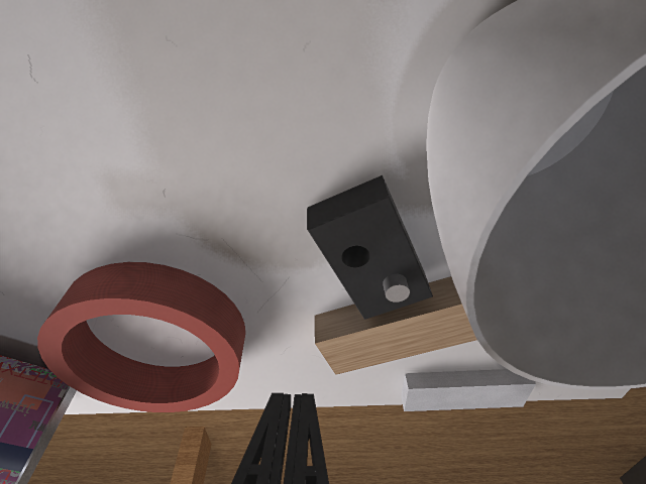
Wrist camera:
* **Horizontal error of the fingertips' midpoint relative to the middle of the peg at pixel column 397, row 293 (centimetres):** 4.4
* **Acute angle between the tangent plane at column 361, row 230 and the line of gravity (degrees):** 90
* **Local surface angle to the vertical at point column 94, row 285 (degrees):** 0
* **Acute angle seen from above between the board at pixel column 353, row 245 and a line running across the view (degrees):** 64
